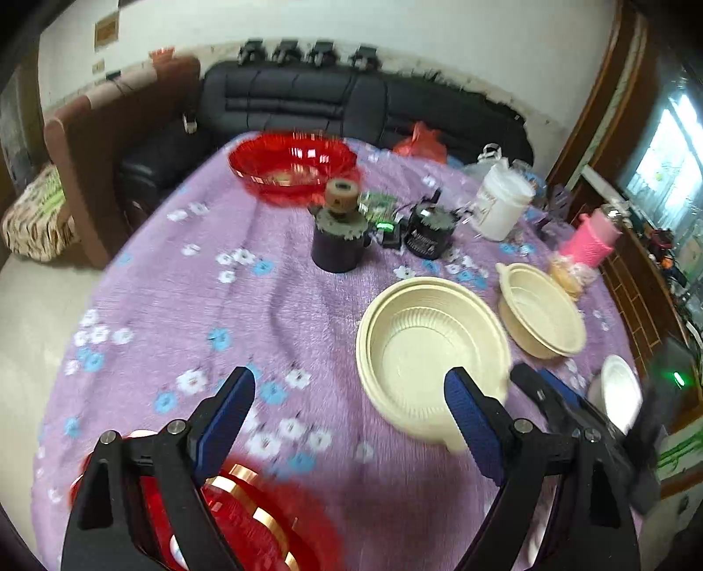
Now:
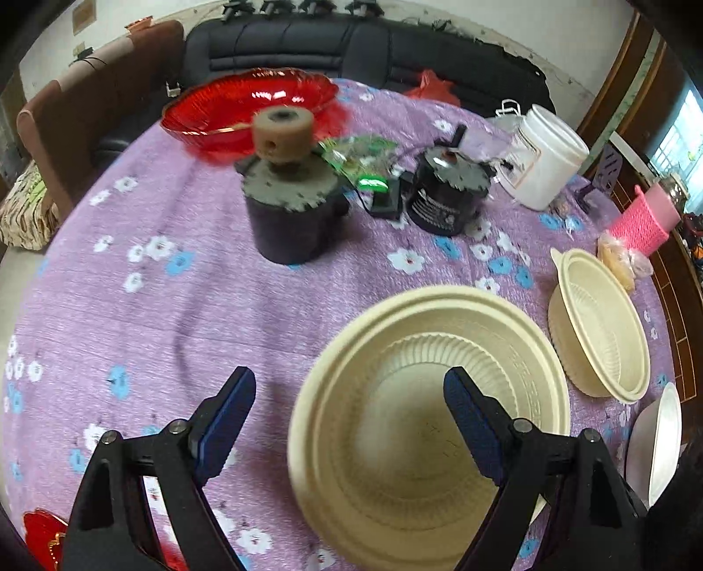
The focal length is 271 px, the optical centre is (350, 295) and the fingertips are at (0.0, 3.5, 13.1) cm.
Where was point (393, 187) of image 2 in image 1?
[396, 229]
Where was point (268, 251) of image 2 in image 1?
[323, 264]
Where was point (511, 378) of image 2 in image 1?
[474, 339]
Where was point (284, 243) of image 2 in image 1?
[336, 259]
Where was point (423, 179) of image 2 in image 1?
[414, 224]
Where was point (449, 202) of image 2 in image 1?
[431, 237]
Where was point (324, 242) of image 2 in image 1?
[357, 260]
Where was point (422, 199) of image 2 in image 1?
[414, 236]
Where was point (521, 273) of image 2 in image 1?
[479, 280]
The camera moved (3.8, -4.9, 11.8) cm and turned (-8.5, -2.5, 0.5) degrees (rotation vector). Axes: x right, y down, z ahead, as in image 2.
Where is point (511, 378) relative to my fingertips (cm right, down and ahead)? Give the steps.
Same point in image 1: (474, 339)
Lens distortion: too large to triangulate
Depth ≈ 13.5 cm
Right of the camera ≈ 9.6 cm
Down from the camera ≈ 4.9 cm
From the fingertips = (right, down, depth) − fingertips = (9.6, 4.9, 13.5) − (0.0, 3.5, 13.1) = (9.6, 1.4, 0.4) cm
Between the fingers? no
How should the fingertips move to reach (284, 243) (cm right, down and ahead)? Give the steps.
Same point in image 1: (336, 259)
Lens distortion: small
Without the rotation = (336, 259) rotated by (8.5, 2.5, -0.5) degrees = (347, 217)
Shift in x = 347 − 284 = 63 px
Pixels from centre = 347 − 350 = -3 px
Depth = (focal length × move right − pixels from centre × move ahead) / shift = (271 × 3.8 − (-3) × 11.8) / 63 = (1029.8 − (-35.4)) / 63 = 1065.2 / 63 = 16.9 cm
Right of the camera ≈ -4.3 cm
Down from the camera ≈ -3.4 cm
From the fingertips = (right, down, depth) − fingertips = (-4.3, -3.4, 16.9) − (0.0, 3.5, 13.1) = (-4.3, -6.9, 3.8) cm
Between the fingers? no
